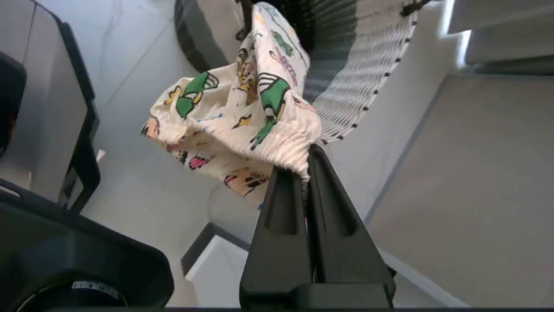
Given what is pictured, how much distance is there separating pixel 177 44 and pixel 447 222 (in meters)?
1.097

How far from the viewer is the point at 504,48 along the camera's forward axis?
1044 millimetres

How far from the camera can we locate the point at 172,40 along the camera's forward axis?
74.1 centimetres

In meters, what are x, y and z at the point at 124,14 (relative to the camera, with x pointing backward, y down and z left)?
(-0.660, -0.340, 0.362)

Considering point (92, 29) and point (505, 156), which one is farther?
point (505, 156)

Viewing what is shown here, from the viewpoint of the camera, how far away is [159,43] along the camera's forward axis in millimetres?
727

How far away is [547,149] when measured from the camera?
90.9 cm

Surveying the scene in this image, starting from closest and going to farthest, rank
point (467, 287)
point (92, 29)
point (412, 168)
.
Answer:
point (92, 29) < point (467, 287) < point (412, 168)

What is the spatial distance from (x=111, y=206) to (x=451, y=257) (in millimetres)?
1113

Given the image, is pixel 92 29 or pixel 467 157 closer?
pixel 92 29

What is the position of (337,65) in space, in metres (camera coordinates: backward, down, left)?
(-0.693, -0.226, -0.153)

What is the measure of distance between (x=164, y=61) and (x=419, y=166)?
108.2 centimetres

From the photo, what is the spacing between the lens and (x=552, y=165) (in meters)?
0.885

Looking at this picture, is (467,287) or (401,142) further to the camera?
(401,142)

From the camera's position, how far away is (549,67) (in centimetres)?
94.5

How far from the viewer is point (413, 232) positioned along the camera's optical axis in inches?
43.37

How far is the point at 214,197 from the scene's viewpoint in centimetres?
92.1

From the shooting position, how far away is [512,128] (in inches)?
39.44

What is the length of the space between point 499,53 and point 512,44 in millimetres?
63

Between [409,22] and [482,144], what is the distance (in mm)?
765

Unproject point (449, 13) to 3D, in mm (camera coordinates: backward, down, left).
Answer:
(-1166, -605, -736)

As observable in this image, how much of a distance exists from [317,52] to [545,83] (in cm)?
86.7

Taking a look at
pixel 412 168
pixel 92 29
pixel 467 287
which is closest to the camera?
pixel 92 29
